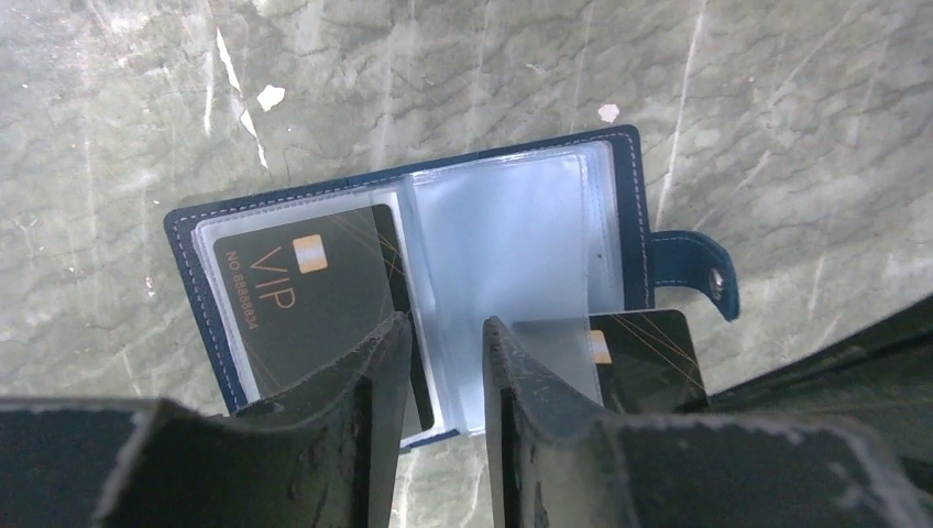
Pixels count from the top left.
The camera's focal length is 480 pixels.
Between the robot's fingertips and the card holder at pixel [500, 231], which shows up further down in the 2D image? The robot's fingertips
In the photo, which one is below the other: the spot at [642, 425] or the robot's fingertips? The spot at [642, 425]
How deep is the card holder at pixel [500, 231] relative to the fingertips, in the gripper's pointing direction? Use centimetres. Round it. About 3 cm
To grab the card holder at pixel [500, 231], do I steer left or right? Right
